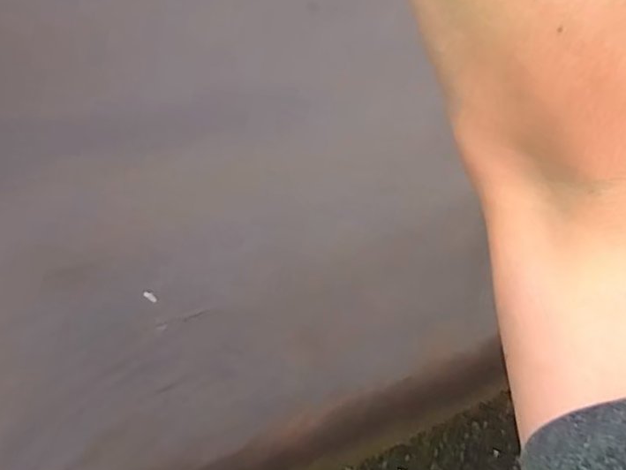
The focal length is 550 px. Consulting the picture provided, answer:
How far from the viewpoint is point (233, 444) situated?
3.177ft

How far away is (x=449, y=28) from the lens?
0.19 meters

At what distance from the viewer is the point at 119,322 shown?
0.55 meters

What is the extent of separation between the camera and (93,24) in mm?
297

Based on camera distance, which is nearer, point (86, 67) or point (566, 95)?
point (566, 95)

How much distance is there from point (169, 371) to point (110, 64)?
0.45 meters

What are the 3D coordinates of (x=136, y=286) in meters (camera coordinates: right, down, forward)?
(-0.165, 0.044, 0.519)

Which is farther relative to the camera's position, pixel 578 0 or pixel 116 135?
pixel 116 135

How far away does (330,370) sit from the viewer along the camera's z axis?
0.91 meters

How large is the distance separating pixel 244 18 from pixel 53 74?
12.0 cm

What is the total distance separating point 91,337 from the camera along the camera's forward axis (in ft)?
1.79

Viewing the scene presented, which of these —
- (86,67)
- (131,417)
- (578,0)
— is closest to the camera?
(578,0)

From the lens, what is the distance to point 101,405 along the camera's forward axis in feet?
2.23

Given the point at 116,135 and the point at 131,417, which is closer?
the point at 116,135

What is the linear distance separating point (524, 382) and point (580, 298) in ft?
0.12

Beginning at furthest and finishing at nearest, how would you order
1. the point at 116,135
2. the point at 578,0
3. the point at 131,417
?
the point at 131,417 → the point at 116,135 → the point at 578,0

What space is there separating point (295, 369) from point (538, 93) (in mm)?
752

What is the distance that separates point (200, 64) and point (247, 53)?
1.28 inches

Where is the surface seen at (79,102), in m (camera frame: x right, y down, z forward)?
(-0.146, -0.084, 0.333)

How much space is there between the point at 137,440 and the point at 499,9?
2.585 feet

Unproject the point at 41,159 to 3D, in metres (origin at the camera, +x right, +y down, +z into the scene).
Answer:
(-0.177, -0.051, 0.352)

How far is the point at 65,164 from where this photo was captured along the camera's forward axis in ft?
1.19

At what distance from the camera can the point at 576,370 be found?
17.3 cm
